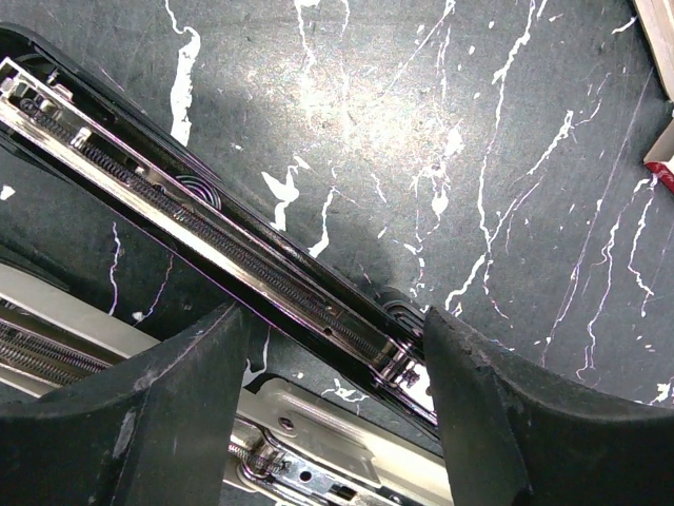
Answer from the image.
what depth is the spot at pixel 117,479 at
(Unit: cm) Reply in plain English. The depth is 6.6 cm.
How far from the camera would you say the spot at pixel 53,272 is (cm)? Reply in plain English. I'd say 14.3 cm.
Is the spot at pixel 641,391 at a shallower depth than the spot at pixel 495,178? (Y/N) N
How far into the scene is the spot at pixel 647,132, counting from the camera (cm)? Reply in plain English. About 17.6 cm from the camera.
Estimate the distance from the camera to the spot at pixel 433,317. (Unit: cm) Reply in plain English. I'd say 13.4 cm.
How far is the spot at pixel 241,161 from me, looking through this camera (cm)? Reply in plain English. Somewhere near 14.7 cm.
